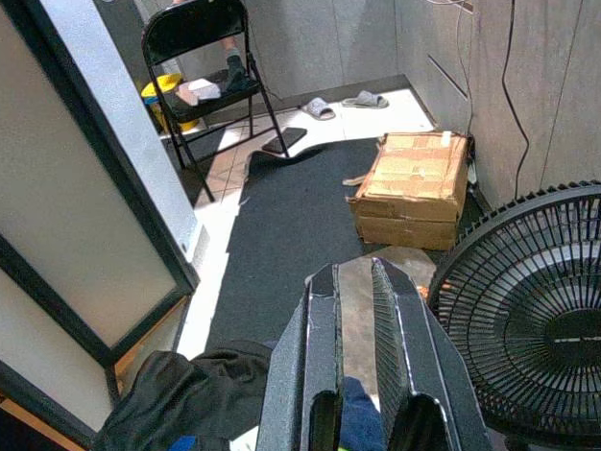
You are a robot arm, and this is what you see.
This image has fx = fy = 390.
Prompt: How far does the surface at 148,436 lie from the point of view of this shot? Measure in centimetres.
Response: Maybe 37.1cm.

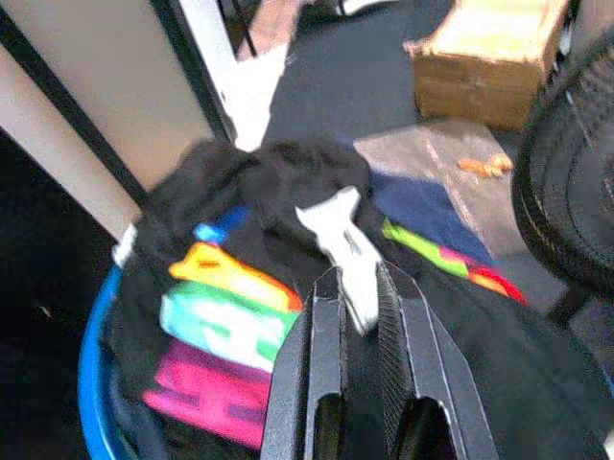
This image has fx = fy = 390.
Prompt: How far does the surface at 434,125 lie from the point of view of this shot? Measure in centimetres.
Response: Maybe 108.1cm.

